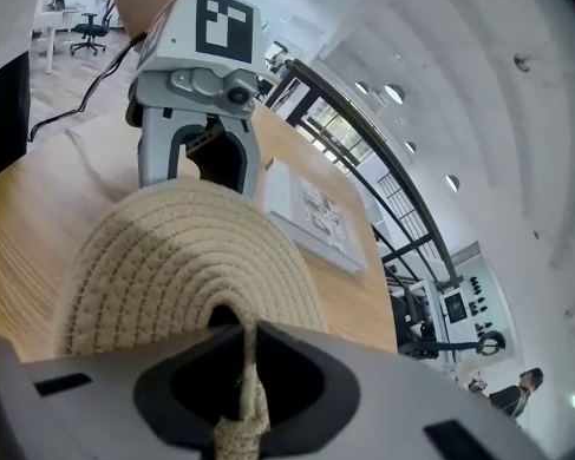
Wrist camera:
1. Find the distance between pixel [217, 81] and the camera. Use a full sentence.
Measured from the camera, pixel [217, 81] is 10.7 cm away.
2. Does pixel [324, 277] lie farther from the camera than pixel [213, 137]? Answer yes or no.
yes
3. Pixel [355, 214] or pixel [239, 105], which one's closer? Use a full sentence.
The nearer to the camera, of pixel [239, 105] and pixel [355, 214], is pixel [239, 105].
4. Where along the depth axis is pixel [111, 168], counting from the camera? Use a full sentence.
Seen from the camera, pixel [111, 168] lies at a depth of 15.6 cm.
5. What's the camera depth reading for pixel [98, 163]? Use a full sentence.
In camera coordinates, pixel [98, 163] has a depth of 14.5 cm.
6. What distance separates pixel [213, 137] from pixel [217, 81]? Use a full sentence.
The distance of pixel [213, 137] from pixel [217, 81] is about 5.6 cm.
